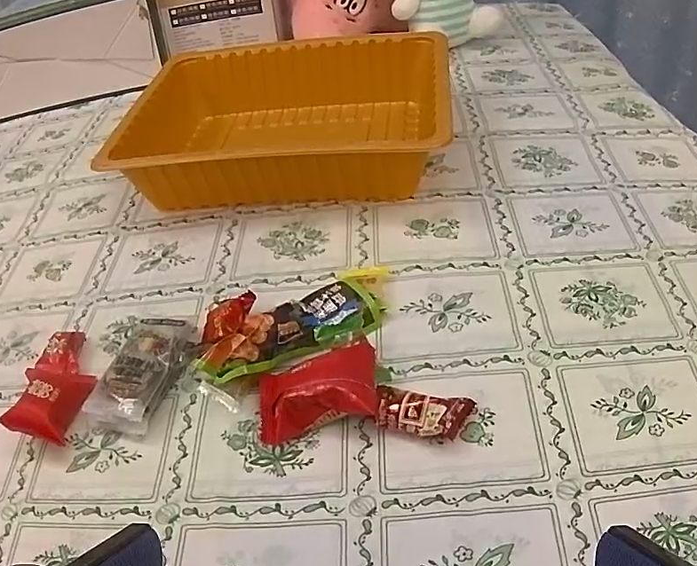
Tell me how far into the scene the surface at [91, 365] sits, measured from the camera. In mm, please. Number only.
404
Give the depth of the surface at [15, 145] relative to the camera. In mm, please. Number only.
692
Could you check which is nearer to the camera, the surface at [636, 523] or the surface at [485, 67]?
surface at [636, 523]
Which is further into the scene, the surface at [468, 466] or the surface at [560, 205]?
surface at [560, 205]
